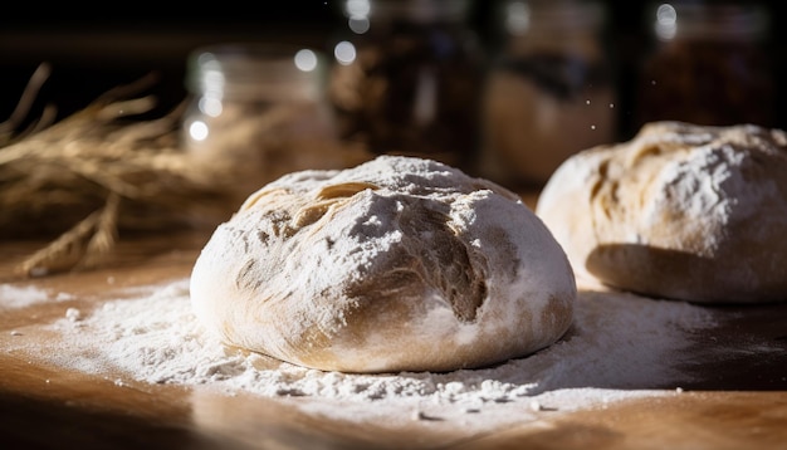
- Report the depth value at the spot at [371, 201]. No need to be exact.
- 92 centimeters
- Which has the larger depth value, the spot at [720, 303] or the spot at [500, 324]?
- the spot at [720, 303]
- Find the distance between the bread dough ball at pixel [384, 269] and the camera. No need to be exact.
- 88 centimeters
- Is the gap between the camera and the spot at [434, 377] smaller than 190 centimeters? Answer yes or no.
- yes
